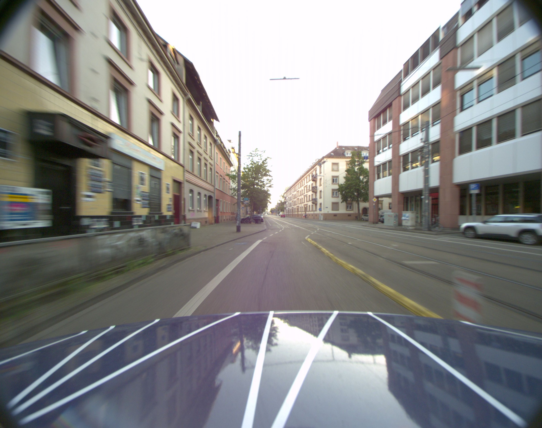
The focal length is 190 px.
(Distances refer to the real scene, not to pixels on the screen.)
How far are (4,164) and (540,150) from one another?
22.2 m

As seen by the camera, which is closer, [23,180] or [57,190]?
[23,180]

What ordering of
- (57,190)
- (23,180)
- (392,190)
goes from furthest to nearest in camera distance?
(392,190)
(57,190)
(23,180)

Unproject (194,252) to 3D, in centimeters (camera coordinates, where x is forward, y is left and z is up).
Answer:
(794, 324, -151)

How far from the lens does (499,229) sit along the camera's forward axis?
10.3 m

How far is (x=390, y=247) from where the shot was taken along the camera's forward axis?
904 cm

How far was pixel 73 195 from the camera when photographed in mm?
6438

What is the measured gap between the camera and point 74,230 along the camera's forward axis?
21.4ft

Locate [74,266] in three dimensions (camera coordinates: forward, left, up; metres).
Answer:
(3.56, 3.70, -0.94)

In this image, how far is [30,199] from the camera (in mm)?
4843

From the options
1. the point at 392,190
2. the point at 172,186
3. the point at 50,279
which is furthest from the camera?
the point at 392,190

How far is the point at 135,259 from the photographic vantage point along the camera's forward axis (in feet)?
16.7

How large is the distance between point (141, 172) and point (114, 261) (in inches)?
285

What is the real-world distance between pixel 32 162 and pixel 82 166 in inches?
57.0

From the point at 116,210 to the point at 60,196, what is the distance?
8.01 ft

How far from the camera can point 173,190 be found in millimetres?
15155

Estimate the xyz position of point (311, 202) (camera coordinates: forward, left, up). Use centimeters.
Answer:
(5808, -1214, 422)

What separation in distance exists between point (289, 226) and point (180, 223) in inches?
480

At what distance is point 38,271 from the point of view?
301 centimetres

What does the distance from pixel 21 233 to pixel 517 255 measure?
53.0 ft

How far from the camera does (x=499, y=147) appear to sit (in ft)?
40.6

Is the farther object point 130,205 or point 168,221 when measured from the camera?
point 168,221

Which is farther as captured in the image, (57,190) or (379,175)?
(379,175)
